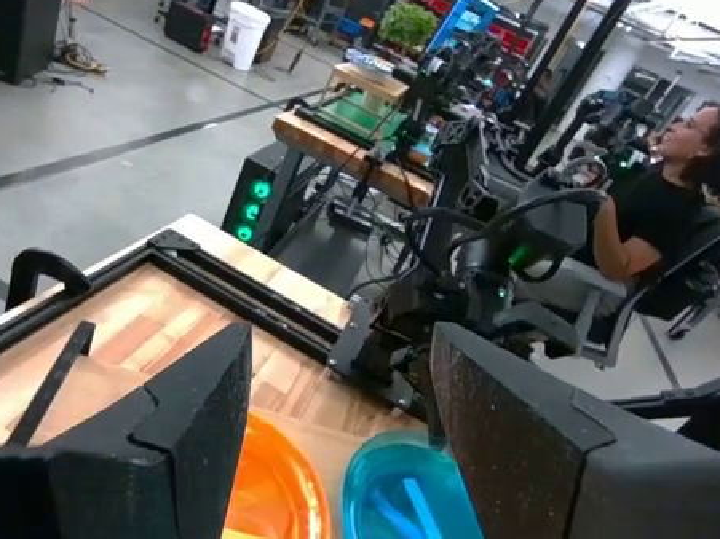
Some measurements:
- offset fingertips→the orange plate near (278, 507), gripper frame, all three axes
(Unit: centimeters)
= left 2.6, down 22.0 and forward 16.9
